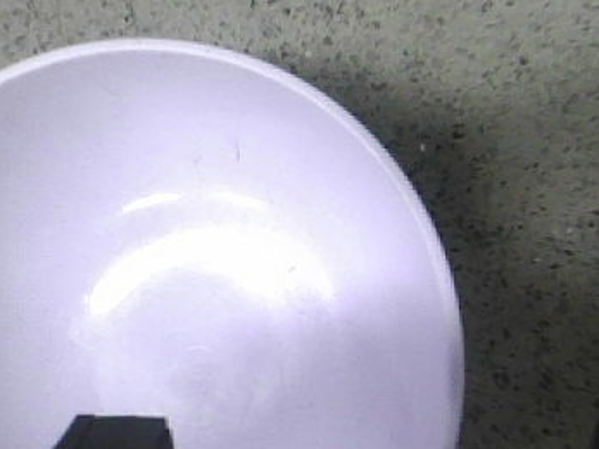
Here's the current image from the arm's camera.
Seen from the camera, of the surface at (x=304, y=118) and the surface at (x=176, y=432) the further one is the surface at (x=176, y=432).
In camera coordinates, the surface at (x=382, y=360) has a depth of 19.4cm.
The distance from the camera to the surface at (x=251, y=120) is 19.1cm.
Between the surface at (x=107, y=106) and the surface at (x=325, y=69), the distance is 6.7cm.
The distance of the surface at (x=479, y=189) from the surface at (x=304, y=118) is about 6.4cm.
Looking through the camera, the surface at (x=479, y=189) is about 22.5cm away.
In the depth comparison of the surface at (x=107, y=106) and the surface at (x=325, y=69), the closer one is the surface at (x=107, y=106).
